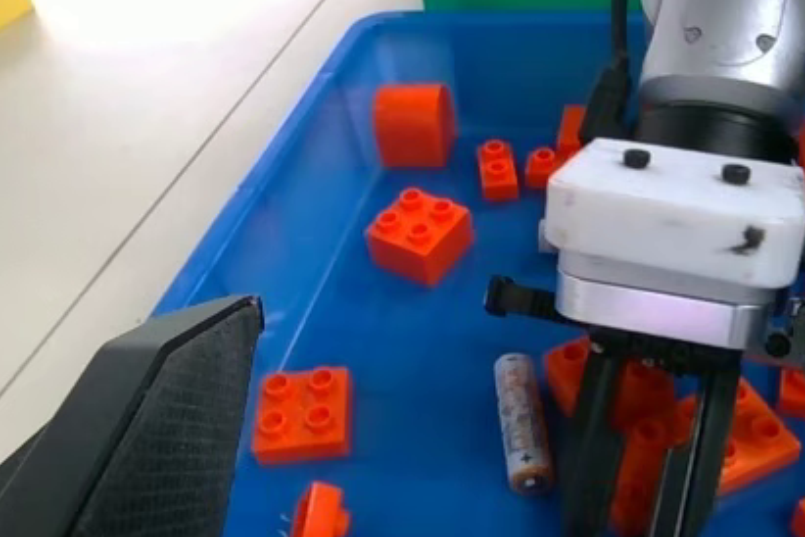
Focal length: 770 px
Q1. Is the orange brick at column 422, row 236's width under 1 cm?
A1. no

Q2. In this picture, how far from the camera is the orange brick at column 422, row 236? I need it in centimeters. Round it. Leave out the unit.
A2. 29

